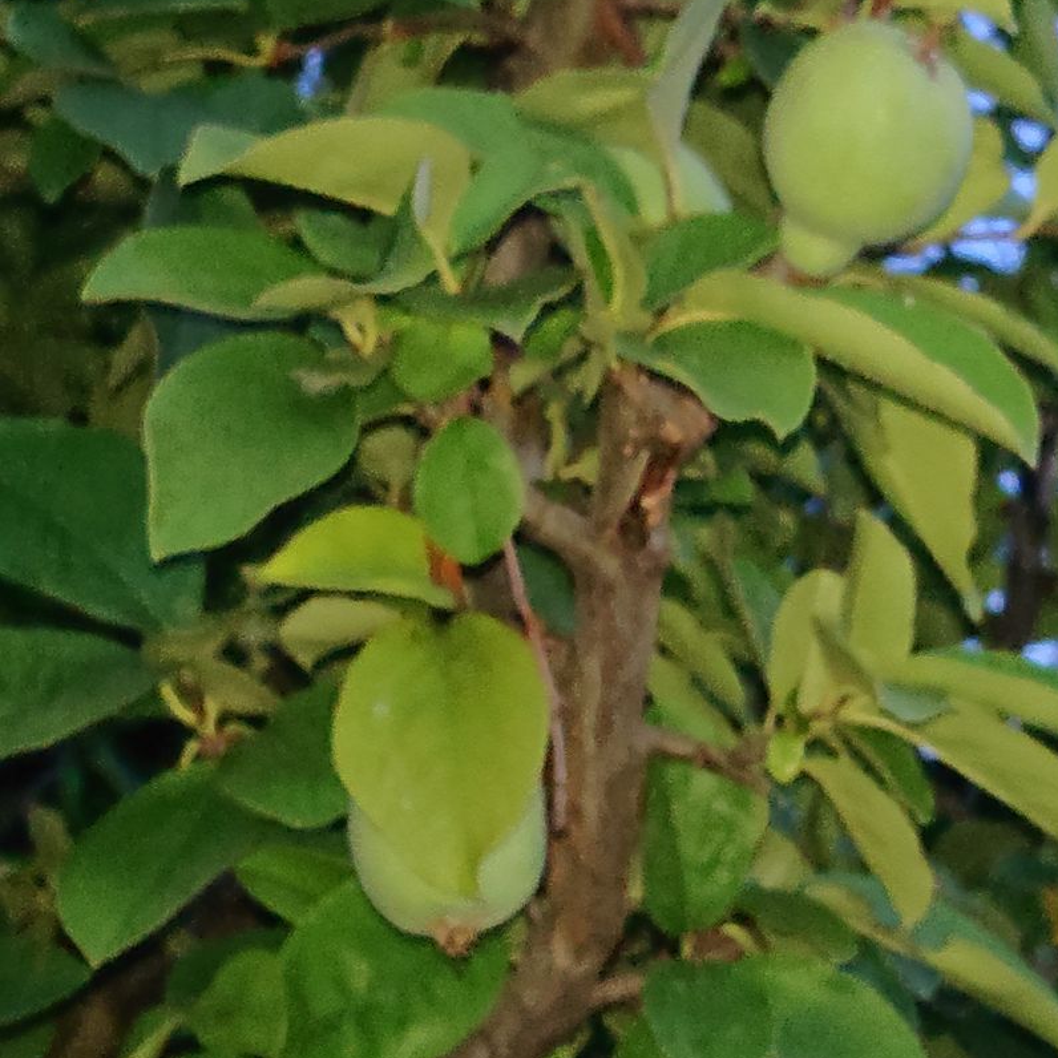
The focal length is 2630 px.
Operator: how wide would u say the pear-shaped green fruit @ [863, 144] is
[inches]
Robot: approximately 2.0 inches
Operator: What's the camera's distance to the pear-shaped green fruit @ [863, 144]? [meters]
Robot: approximately 0.636 meters
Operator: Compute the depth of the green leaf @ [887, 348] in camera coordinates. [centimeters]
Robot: approximately 61.5 centimeters
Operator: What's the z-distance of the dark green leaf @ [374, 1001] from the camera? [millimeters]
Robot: approximately 708 millimeters
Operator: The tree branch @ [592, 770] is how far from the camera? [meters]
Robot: approximately 0.702 meters
